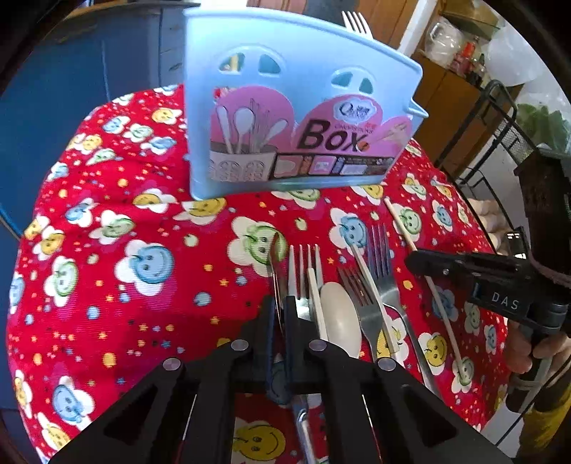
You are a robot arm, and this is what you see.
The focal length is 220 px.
Please report the distance between the lens and the spot at pixel 427,291.
15.8 centimetres.
distance from the spot at pixel 311,419 to the spot at pixel 427,291?
13.9 centimetres.
At what distance from the camera does the spot at pixel 276,78 appear?
9.1 centimetres.
Tell me how far into the scene the spot at pixel 422,95 sits, measured from the camera.
70.3 centimetres.
The spot at pixel 276,78 is how far from the spot at pixel 99,255?
15.3 centimetres.
By how much does the camera's distance to the spot at pixel 375,214 exceed its distance to the spot at pixel 339,332?
6.0 centimetres.
Report the depth value at the spot at pixel 99,255.
11.1 centimetres.
